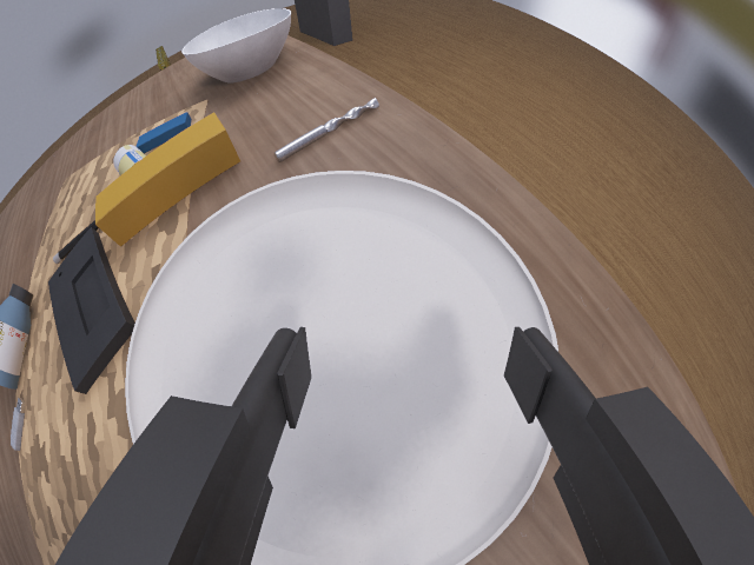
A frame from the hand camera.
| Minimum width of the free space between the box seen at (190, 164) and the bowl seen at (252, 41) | 109 mm |
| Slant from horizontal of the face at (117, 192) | 0° |
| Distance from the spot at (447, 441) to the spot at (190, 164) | 260 mm |
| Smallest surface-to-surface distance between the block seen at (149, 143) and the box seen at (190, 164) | 69 mm |
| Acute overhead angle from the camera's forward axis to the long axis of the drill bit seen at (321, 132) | 53° |
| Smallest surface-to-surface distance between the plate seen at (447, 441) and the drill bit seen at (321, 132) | 41 mm |
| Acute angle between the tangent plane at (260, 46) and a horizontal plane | 68° |
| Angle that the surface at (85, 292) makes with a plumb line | 90° |
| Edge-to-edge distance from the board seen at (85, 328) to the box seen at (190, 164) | 18 mm |
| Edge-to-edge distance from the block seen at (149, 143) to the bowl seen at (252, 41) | 61 mm |
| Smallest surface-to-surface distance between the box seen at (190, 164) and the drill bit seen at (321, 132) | 33 mm |
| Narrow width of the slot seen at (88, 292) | 33 mm |
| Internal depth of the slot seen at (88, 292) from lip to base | 5 mm |
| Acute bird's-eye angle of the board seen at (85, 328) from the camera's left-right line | 41° |
